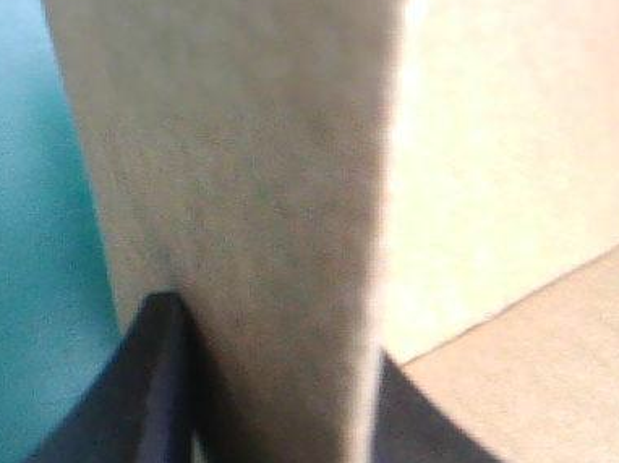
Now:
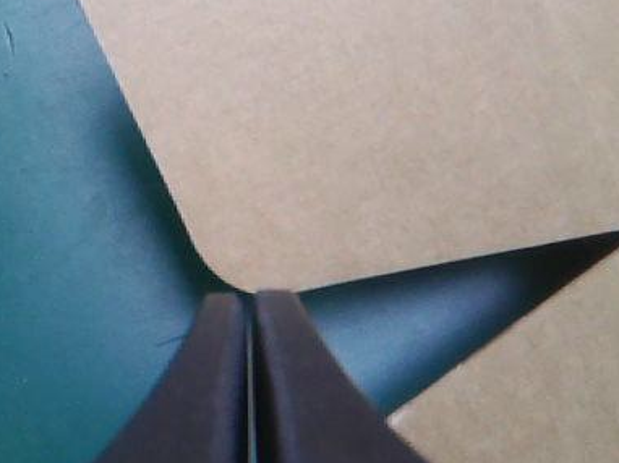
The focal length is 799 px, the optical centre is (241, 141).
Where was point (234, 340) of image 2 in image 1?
on the gripper
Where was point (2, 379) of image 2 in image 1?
out of view
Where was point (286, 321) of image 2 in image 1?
on the gripper
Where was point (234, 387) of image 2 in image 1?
on the gripper
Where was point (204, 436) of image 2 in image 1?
on the gripper
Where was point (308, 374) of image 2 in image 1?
on the gripper
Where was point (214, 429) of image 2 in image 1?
on the gripper
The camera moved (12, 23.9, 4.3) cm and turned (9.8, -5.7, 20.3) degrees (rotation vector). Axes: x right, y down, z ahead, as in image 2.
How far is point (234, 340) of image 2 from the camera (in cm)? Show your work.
In image 1: it moves with the camera, so can't triangulate
Depth by eye ~ 10.0 cm
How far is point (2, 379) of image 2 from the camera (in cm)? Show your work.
In image 1: out of view, so can't triangulate
Depth by eye ~ 21.9 cm
